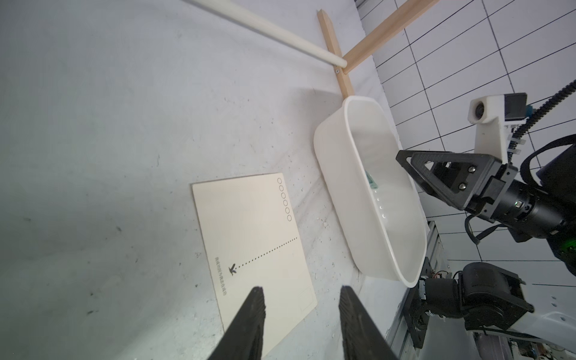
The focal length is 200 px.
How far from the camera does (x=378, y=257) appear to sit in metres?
0.246

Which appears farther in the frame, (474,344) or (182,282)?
(474,344)

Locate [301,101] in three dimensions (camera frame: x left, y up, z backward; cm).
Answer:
(-0.8, 10.5, -28.5)

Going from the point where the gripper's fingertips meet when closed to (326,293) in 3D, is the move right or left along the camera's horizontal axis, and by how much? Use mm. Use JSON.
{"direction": "right", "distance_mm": 34}

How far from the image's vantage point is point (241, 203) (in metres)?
0.181

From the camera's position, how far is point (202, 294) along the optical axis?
143 mm

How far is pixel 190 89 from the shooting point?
17.1 centimetres

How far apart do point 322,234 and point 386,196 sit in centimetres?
17.4

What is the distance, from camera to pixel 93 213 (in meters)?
0.113

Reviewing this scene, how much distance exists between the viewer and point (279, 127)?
0.240 metres

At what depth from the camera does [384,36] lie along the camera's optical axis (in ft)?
1.087

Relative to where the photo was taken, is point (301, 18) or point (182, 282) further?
point (301, 18)

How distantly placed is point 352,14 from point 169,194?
2.099 ft

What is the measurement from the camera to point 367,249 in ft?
0.835

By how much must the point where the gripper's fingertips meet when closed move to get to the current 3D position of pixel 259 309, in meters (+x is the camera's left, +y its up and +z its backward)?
(0.015, 0.000, 0.010)

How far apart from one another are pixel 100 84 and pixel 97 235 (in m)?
0.088

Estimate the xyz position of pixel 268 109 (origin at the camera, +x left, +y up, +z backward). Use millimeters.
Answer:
(31, 77, -234)

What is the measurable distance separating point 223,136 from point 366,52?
12.15 inches

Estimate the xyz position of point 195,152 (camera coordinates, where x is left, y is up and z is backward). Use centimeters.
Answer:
(8.1, 2.1, -16.2)

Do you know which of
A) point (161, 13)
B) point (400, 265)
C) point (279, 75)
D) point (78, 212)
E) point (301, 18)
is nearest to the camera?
point (78, 212)

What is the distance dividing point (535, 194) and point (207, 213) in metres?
0.384

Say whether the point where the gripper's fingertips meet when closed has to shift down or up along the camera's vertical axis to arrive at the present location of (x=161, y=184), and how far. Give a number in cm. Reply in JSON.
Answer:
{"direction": "up", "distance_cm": 4.8}

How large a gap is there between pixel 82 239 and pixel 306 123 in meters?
0.239

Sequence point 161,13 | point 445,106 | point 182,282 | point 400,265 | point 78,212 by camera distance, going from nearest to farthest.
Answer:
point 78,212 → point 182,282 → point 161,13 → point 400,265 → point 445,106

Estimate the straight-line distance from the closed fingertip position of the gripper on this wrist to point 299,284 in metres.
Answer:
0.122

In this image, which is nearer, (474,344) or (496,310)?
(496,310)

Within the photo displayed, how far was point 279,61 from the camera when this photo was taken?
0.270 metres
